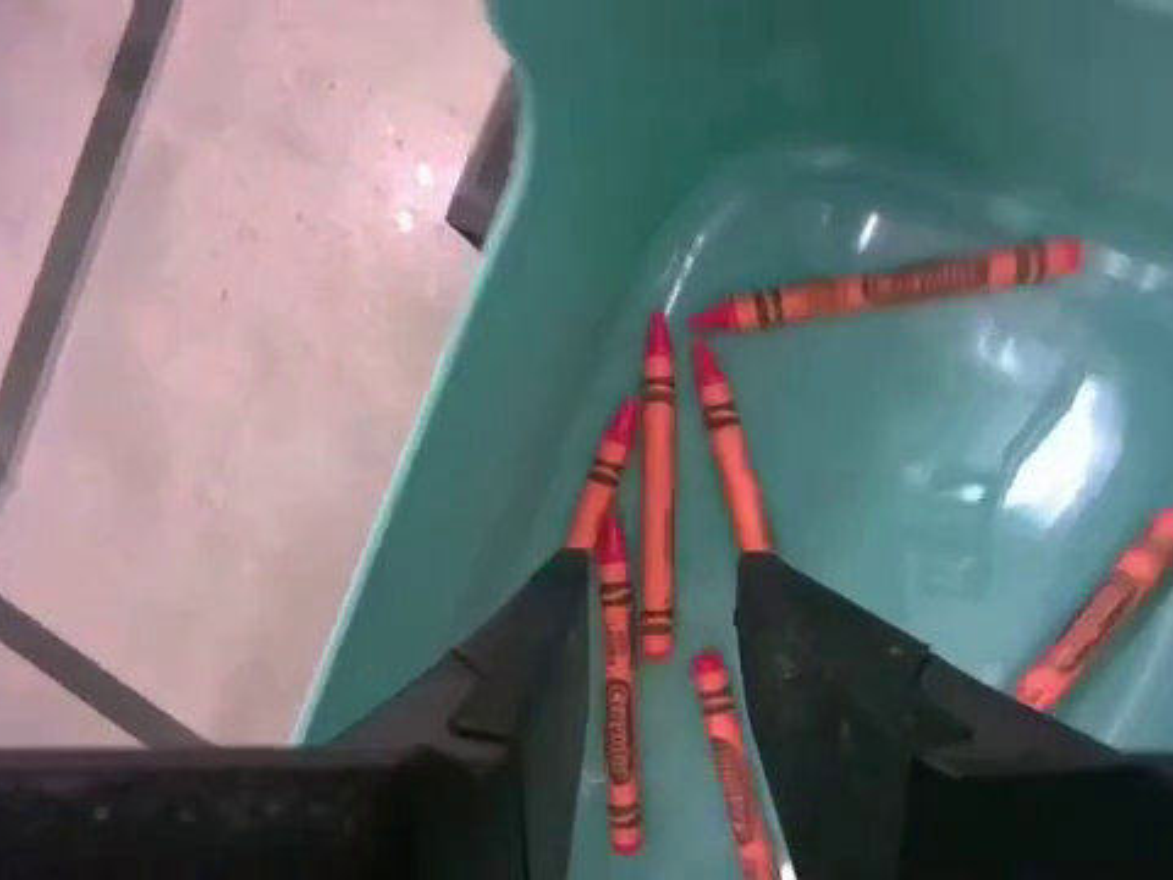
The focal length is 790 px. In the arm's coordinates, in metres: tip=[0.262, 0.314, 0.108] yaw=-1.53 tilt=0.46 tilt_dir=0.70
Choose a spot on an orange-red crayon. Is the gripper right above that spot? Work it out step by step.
Orange-red crayon: pixel (1039, 260)
Spot straight below the gripper: (747, 524)
Error right in the image ≈ 0.070 m
Error up in the image ≈ 0.065 m
Image right, in the arm's axes = (cos(yaw), sin(yaw)) = (cos(-1.53), sin(-1.53)) = (0.041, -0.999)
Image up, in the arm's axes = (-sin(yaw), cos(yaw)) = (0.999, 0.041)
Move = error right × image right + error up × image up = 0.070 × (0.041, -0.999) + 0.065 × (0.999, 0.041) = (0.068, -0.067) m
Target = tip + move = (0.262, 0.314) + (0.068, -0.067) = (0.330, 0.247) m
Distance to move = √(0.068² + (-0.067)²) = 0.095 m
Lined up (within 0.02 m)? 0.095 ≥ 0.02, so no
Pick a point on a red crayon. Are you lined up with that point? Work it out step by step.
Red crayon: pixel (604, 473)
Spot straight below the gripper: (747, 524)
Error right in the image ≈ -0.036 m
Error up in the image ≈ 0.013 m
Image right, in the arm's axes = (cos(yaw), sin(yaw)) = (cos(-1.53), sin(-1.53)) = (0.041, -0.999)
Image up, in the arm's axes = (-sin(yaw), cos(yaw)) = (0.999, 0.041)
Move = error right × image right + error up × image up = -0.036 × (0.041, -0.999) + 0.013 × (0.999, 0.041) = (0.012, 0.036) m
Target = tip + move = (0.262, 0.314) + (0.012, 0.036) = (0.274, 0.350) m
Distance to move = √(0.012² + 0.036²) = 0.038 m
Lined up (within 0.02 m)? 0.038 ≥ 0.02, so no
